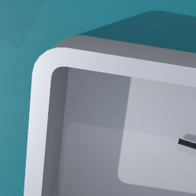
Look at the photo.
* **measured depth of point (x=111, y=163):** 20.1 cm
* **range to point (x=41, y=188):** 17.7 cm
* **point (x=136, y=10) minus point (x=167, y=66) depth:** 2.7 cm
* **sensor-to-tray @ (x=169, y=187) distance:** 20.0 cm
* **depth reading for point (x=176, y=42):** 17.8 cm
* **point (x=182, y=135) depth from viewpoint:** 18.9 cm
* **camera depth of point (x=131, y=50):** 16.6 cm
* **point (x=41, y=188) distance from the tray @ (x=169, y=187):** 6.7 cm
